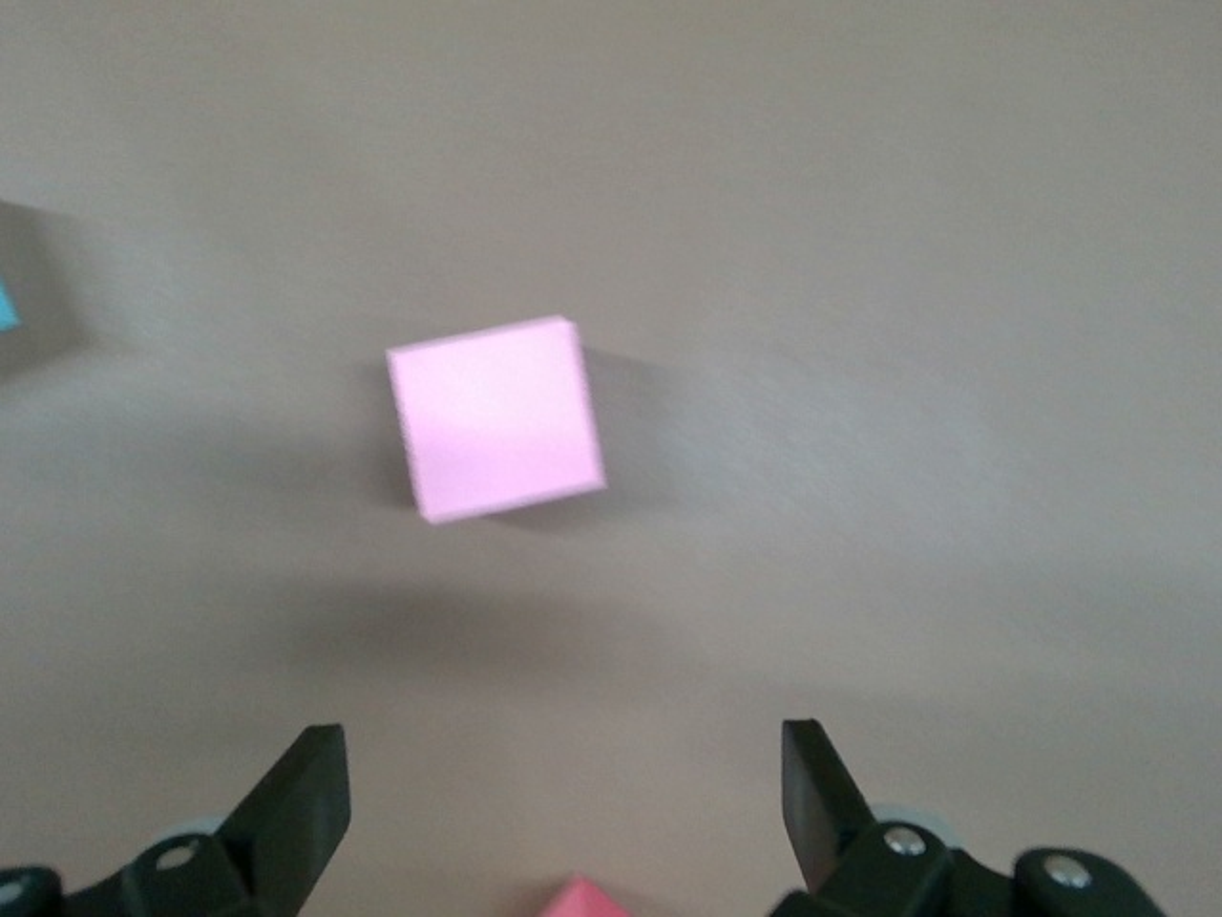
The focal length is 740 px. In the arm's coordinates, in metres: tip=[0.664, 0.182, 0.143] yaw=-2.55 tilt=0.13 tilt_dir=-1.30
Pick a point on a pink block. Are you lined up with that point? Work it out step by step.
Pink block: at (493, 402)
Going straight down, the gripper lands at: (573, 604)
Gap right in the picture ≈ -0.025 m
Gap up in the picture ≈ 0.081 m
Picture right, in the arm's axes = (cos(yaw), sin(yaw)) = (cos(-2.55), sin(-2.55)) = (-0.830, -0.558)
Picture up, in the arm's axes = (-sin(yaw), cos(yaw)) = (0.558, -0.830)
Move = gap right * picture right + gap up * picture up = -0.025 * (-0.830, -0.558) + 0.081 * (0.558, -0.830) = (0.066, -0.053) m
New position = tip + move = (0.664, 0.182) + (0.066, -0.053) = (0.730, 0.129) m
Length of the move = sqrt(0.066^2 + (-0.053)^2) = 0.085 m
Lined up (within 0.02 m)? 0.085 >= 0.02, so no
